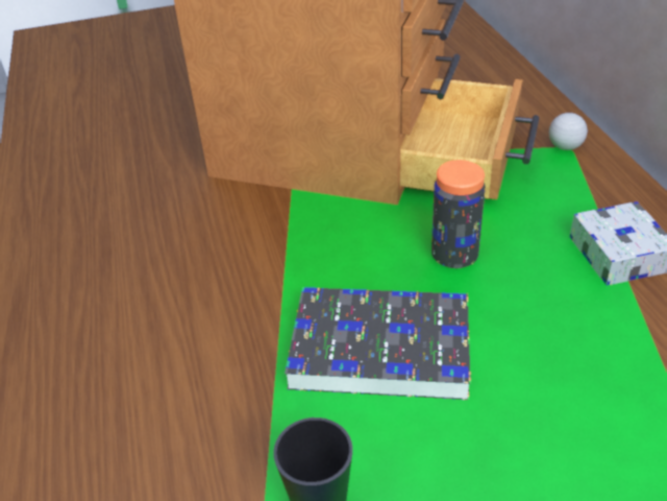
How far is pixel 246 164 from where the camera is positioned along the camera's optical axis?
1.132m

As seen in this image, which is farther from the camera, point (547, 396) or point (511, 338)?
point (511, 338)

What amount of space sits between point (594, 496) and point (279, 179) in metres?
0.628

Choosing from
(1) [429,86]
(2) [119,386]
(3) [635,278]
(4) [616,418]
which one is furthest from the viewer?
(1) [429,86]

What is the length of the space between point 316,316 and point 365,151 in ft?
0.907

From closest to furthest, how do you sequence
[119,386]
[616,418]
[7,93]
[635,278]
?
[616,418] → [119,386] → [635,278] → [7,93]

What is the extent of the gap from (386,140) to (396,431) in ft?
1.356

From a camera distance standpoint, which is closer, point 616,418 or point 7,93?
point 616,418

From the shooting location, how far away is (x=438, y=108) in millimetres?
1244

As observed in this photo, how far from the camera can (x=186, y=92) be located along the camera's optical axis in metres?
1.383

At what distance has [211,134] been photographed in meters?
1.115

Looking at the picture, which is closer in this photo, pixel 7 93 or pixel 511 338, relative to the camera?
pixel 511 338

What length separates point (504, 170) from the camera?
1142 millimetres

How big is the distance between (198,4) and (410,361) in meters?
0.537

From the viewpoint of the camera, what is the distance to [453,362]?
82.6cm

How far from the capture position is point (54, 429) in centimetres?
82.1

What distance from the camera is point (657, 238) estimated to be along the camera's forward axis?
94.4cm

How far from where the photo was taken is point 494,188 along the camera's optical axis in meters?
1.050

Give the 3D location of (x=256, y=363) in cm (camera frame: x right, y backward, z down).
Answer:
(-9.0, -87.7, 13.2)

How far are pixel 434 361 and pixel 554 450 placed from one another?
154 mm

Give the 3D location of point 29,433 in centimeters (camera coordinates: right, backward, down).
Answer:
(-33.2, -81.8, 20.0)

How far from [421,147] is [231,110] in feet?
0.988

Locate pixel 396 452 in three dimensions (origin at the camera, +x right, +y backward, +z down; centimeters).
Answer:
(6.5, -77.5, 20.9)
